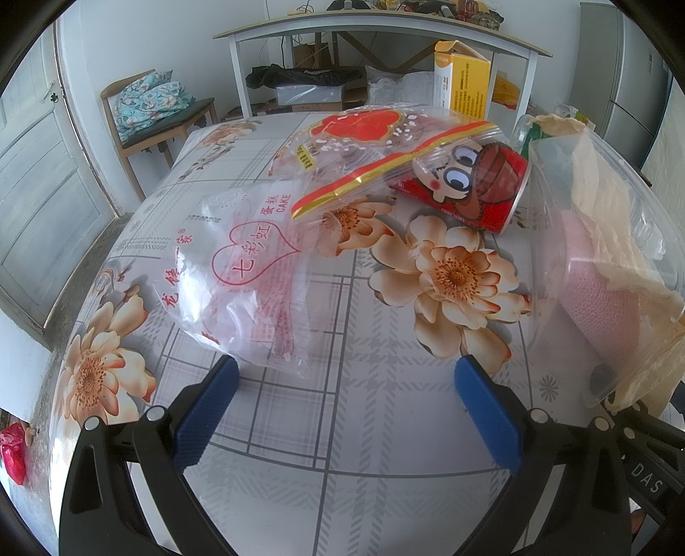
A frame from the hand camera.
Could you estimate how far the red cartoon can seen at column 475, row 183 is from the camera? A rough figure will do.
Roughly 130 millimeters from the viewpoint.
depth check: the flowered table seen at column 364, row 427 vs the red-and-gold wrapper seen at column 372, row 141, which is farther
It's the red-and-gold wrapper.
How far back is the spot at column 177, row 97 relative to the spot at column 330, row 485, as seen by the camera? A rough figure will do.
Just about 682 millimeters.
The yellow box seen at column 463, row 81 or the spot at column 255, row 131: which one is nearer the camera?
Going with the yellow box seen at column 463, row 81.
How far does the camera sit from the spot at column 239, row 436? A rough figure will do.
About 93 millimeters.
